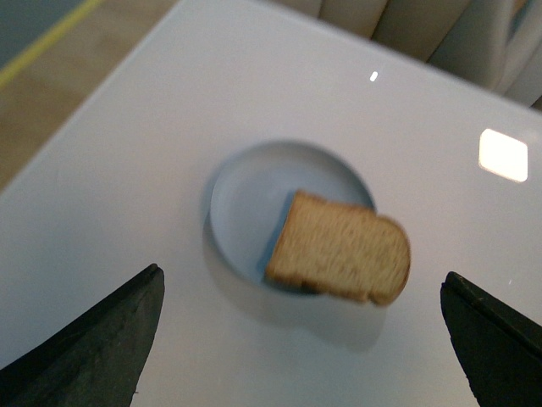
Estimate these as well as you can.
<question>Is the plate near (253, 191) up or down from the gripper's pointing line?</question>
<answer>down</answer>
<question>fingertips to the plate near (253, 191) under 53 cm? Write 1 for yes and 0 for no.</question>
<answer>1</answer>
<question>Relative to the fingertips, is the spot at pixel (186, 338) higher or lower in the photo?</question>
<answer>lower</answer>
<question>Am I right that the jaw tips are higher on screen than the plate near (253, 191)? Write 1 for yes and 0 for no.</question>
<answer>0</answer>
